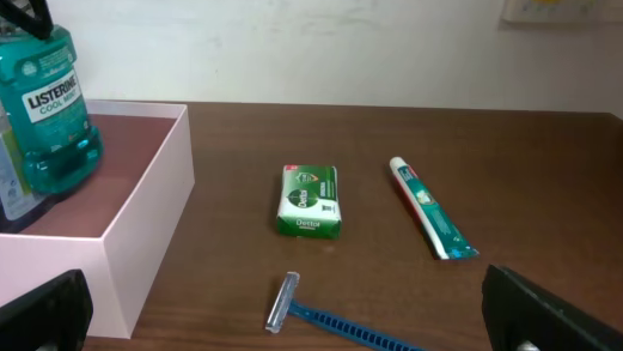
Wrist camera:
The teal mouthwash bottle at 23,61 is the target. How far do I shift sideways and vertically to align?
1) right 185 mm, up 13 mm 2) left 185 mm, up 13 mm
2)
The soap box at 307,211 closer than 500 mm to the fingertips?
1) Yes 2) No
1)
How far does the camera sit from the teal mouthwash bottle at 23,61?
1) 170 mm 2) 279 mm 3) 104 mm
2)
